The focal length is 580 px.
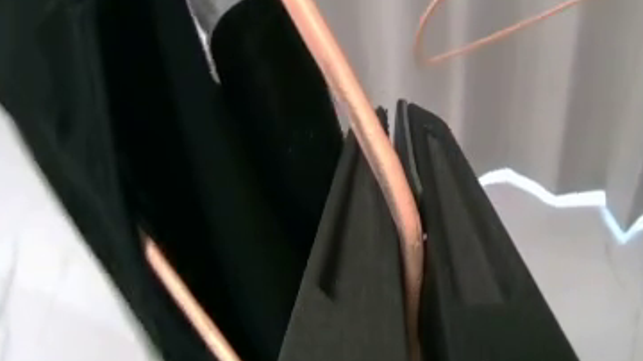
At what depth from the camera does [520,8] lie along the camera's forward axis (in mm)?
1183

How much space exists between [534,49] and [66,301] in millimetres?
1233

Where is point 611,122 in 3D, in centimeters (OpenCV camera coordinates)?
(64.9, -13.0, 125.8)

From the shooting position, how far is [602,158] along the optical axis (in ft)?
4.388

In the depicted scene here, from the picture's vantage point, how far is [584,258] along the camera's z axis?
1.342 metres

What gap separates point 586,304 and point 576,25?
0.604m

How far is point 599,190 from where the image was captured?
4.625 feet

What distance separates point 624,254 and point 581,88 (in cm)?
40.9

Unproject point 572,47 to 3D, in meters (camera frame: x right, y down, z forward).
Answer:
(0.529, -0.280, 1.180)

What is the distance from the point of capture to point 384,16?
54.21 inches

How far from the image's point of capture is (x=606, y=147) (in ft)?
4.304

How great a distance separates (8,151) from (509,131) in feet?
4.909

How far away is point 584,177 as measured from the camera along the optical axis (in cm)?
140.3

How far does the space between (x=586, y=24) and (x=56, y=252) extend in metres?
1.377

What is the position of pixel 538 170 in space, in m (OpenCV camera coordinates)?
(0.556, -0.026, 1.461)

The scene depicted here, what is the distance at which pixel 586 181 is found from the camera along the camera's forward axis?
1.412 m

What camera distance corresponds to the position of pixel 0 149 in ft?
6.047

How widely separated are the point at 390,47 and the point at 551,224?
59.3 centimetres
